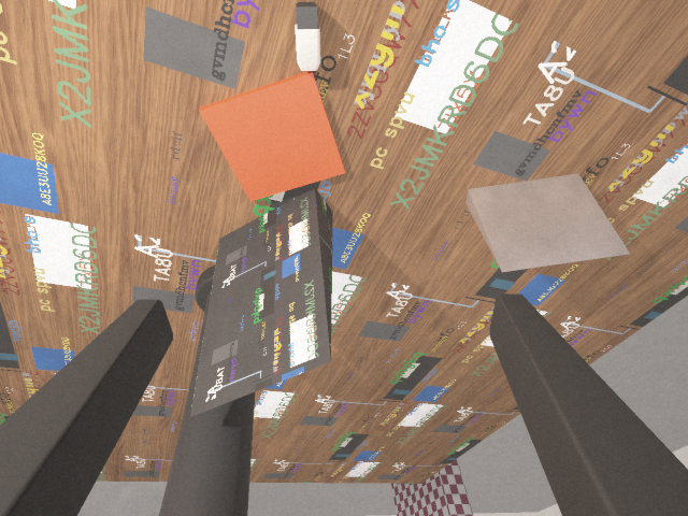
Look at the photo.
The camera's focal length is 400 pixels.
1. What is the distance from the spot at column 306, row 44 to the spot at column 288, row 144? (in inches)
Approximately 3.5 inches
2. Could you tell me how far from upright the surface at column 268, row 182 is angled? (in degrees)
Approximately 90 deg
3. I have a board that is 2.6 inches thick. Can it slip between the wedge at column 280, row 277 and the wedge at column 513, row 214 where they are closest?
Yep
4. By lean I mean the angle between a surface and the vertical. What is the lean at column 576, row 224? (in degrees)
Approximately 10 deg
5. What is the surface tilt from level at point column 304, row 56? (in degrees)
Approximately 2 deg
